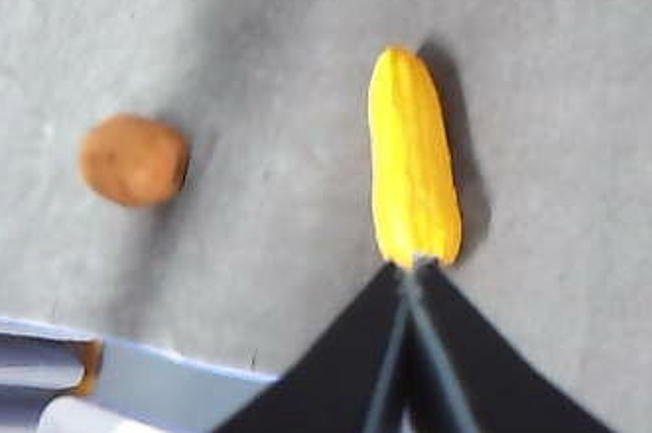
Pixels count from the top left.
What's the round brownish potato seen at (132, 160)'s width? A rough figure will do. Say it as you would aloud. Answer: Seventy-two millimetres
